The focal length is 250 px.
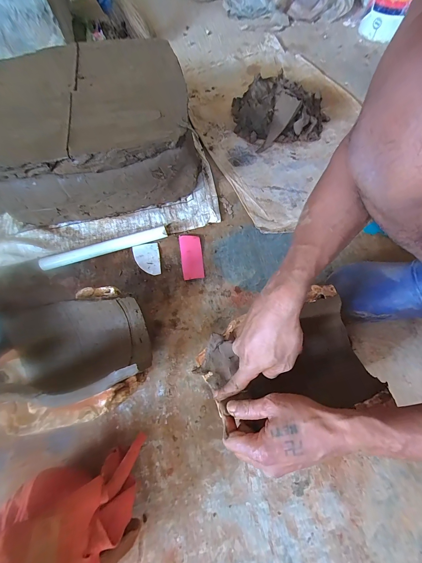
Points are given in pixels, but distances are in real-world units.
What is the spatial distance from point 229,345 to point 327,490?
0.816 feet

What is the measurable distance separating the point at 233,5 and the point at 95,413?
143.6cm

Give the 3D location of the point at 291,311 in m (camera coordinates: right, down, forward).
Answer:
(0.094, 0.035, 0.289)

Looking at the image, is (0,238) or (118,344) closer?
(118,344)

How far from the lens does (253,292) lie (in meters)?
0.493

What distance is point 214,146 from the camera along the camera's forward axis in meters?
0.665

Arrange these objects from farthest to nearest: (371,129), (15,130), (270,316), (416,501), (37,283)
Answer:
(37,283)
(15,130)
(416,501)
(270,316)
(371,129)

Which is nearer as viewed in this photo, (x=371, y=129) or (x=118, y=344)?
(x=371, y=129)

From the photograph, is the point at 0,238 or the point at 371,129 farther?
the point at 0,238

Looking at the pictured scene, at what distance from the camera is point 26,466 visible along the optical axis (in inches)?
15.25

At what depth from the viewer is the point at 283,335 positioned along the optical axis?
291mm

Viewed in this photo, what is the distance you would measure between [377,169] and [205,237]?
41.0 cm

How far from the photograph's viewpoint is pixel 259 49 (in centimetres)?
85.2

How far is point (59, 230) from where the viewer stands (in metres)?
0.570

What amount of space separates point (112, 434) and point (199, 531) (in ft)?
0.599

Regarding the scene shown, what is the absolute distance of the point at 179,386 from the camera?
0.427 metres

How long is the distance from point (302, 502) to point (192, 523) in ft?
0.518

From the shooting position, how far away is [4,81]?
1.671ft

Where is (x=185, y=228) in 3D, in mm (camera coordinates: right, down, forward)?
(-58, -120, 562)

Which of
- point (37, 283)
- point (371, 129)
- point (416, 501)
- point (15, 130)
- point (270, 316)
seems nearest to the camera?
point (371, 129)

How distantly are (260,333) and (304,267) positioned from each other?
94mm

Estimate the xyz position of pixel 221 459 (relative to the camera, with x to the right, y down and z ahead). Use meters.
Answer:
(0.015, 0.273, 0.380)

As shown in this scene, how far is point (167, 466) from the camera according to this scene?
378 millimetres
